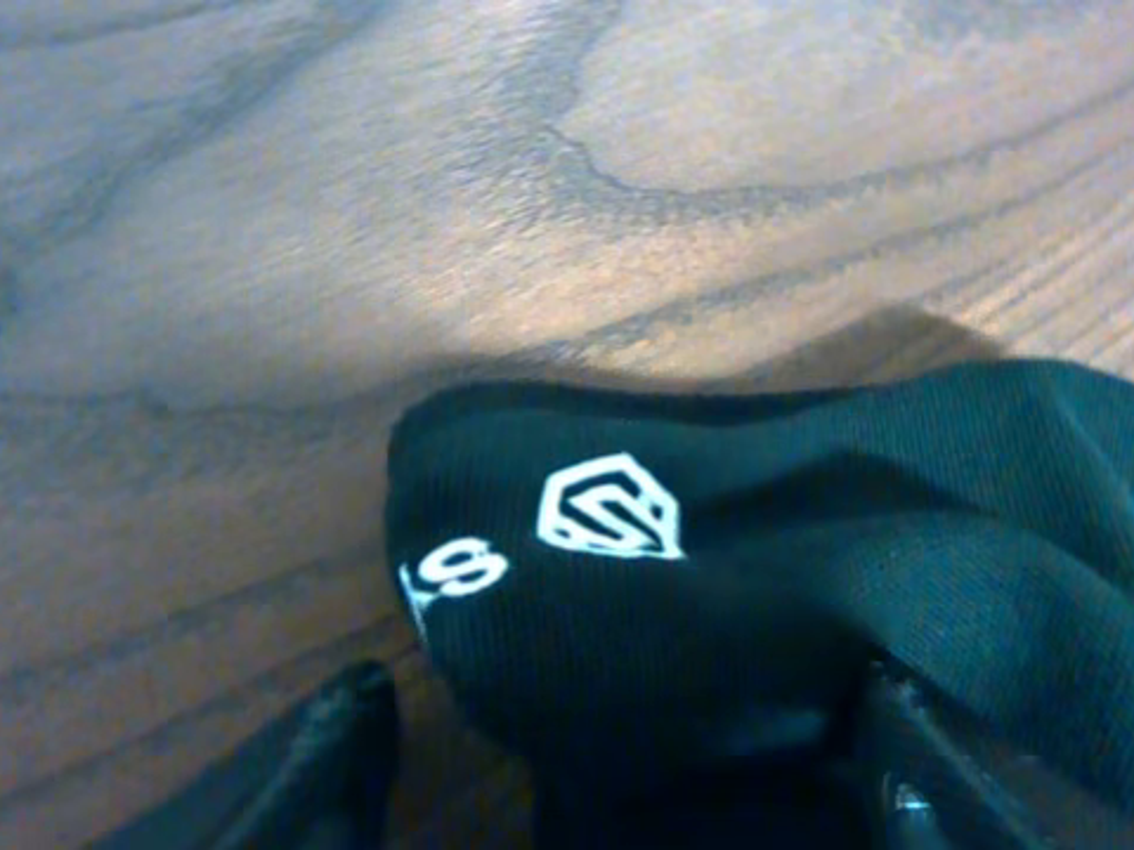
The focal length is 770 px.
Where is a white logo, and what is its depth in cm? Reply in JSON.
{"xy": [608, 511], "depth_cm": 9.6}
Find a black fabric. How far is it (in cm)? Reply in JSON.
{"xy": [986, 520], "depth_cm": 9.6}
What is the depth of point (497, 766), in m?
0.103
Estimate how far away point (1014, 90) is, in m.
0.165
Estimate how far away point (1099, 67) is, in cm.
17.5
